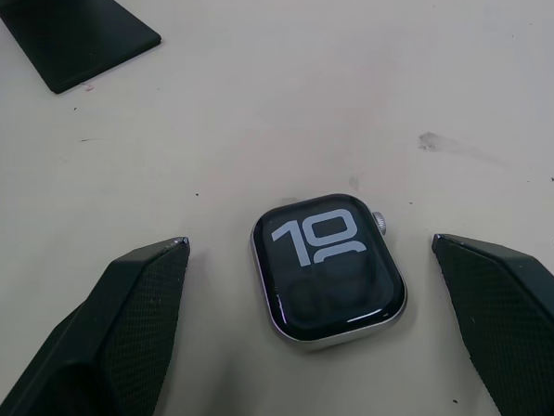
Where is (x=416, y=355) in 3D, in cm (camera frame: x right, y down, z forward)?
(3.5, 3.7, 9.3)

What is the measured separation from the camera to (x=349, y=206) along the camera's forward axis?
10.5 cm

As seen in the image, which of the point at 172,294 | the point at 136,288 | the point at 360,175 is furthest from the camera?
the point at 360,175

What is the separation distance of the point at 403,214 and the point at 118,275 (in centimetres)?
8.6

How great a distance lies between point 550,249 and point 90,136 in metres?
0.167

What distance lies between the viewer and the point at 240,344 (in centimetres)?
9.7

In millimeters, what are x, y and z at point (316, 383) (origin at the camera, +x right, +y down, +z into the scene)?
(10, 43, 90)

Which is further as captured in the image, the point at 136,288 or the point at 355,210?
the point at 355,210

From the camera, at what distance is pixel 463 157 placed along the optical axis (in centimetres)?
13.0

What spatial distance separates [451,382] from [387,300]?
0.025 meters

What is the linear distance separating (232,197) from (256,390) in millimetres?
60

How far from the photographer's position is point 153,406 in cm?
7.5

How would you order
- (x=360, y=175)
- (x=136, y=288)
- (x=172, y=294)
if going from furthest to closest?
(x=360, y=175) → (x=172, y=294) → (x=136, y=288)

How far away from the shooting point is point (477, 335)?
0.265ft

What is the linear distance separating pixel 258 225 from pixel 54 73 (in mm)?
132

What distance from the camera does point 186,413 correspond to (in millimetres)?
86

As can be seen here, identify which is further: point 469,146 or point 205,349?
point 469,146

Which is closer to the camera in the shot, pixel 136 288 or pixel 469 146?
pixel 136 288

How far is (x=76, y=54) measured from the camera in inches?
6.88

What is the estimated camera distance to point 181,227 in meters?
0.118

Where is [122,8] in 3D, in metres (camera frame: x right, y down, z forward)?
(-0.084, -0.108, 0.199)

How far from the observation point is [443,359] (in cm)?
9.1

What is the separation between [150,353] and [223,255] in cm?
4.2
